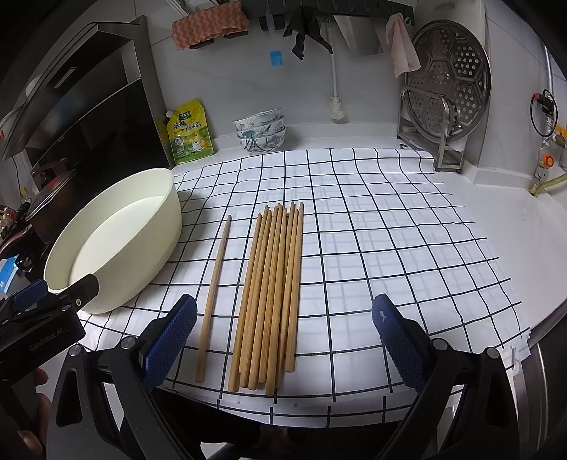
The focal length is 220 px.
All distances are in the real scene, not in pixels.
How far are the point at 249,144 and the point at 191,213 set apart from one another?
21.4 centimetres

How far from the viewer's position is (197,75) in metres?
0.430

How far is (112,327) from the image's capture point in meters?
0.200

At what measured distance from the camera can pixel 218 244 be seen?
0.943 ft

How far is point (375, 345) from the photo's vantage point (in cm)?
16.7

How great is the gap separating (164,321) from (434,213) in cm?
35.6

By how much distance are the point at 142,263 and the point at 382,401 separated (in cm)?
28.5

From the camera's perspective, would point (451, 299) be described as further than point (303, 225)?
No

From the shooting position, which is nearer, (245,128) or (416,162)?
(416,162)

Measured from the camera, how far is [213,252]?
27.8 cm

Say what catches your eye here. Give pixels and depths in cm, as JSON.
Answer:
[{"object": "chopsticks", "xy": [273, 294], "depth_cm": 21.9}]

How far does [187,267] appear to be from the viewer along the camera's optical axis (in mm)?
264

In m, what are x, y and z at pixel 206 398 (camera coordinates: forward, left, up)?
(0.148, 0.070, -0.140)

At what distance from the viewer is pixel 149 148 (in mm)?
494

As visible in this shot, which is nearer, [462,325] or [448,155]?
[462,325]

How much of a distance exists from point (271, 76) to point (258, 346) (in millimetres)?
586

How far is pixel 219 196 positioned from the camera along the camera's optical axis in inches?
14.84

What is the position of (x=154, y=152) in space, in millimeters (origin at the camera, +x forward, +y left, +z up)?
(506, 373, 256)
